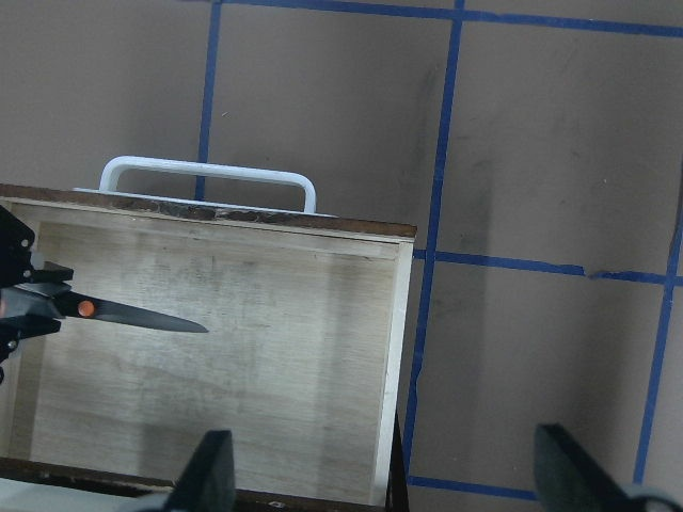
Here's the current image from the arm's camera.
### Which horizontal and vertical shift centers the end effector on the white handle seen at (120,164)?
Left by 7.4 inches; up by 4.3 inches.

### Tell me whether the jaws would still fall short of the white handle seen at (120,164) once pushed 15 inches along their axis.
Nope.

